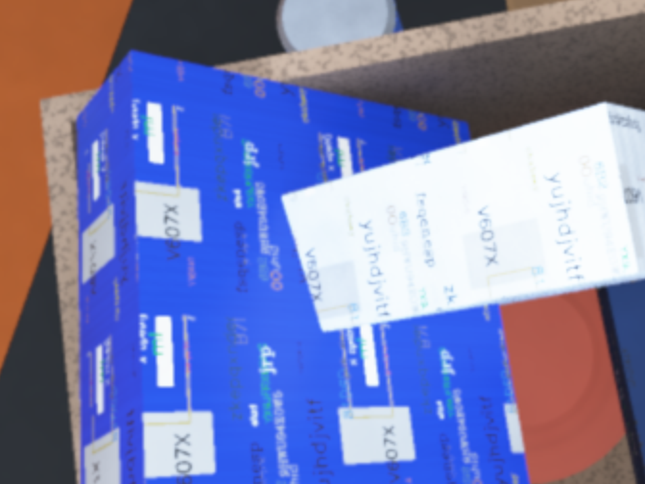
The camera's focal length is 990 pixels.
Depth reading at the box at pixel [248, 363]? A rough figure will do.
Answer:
0.39 meters
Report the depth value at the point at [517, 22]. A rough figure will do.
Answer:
0.43 meters
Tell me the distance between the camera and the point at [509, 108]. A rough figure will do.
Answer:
0.53 meters
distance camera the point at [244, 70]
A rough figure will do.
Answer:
0.45 meters
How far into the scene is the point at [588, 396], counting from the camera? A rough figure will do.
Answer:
0.60 meters
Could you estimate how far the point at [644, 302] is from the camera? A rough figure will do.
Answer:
0.52 meters
